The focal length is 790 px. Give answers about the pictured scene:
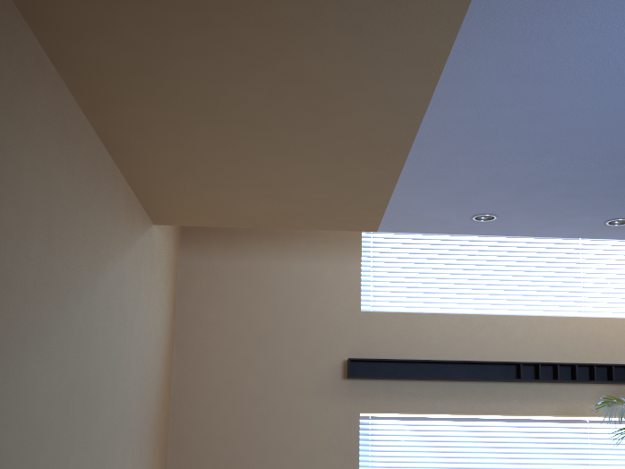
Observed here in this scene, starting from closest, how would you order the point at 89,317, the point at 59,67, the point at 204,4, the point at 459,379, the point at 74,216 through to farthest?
the point at 204,4, the point at 59,67, the point at 74,216, the point at 89,317, the point at 459,379

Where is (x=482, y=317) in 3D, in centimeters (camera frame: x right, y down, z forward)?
(196, 95, 904)

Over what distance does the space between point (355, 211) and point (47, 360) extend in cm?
326

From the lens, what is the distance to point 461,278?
31.2 feet

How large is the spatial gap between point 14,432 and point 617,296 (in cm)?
767

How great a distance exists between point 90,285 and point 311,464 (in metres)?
4.23

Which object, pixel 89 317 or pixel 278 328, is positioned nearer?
pixel 89 317

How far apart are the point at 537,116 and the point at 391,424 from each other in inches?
202

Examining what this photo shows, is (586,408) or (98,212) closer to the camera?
(98,212)

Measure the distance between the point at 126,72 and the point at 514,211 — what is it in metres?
3.66

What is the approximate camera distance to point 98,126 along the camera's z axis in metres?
5.22

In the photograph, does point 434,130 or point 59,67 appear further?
point 434,130

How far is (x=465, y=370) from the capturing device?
8851 millimetres

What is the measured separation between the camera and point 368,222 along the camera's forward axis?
284 inches

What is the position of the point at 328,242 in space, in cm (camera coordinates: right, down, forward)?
(18, 9, 922)

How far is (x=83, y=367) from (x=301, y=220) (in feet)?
8.91

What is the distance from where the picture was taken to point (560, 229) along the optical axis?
728cm

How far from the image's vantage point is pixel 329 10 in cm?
376

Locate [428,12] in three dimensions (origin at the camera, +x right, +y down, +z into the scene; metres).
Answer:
(0.54, -1.03, 3.75)

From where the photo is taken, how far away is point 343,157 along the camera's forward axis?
562cm

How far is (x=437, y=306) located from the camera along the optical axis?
941 cm

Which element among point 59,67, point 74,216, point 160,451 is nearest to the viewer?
point 59,67

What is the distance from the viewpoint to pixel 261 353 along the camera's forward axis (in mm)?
8865
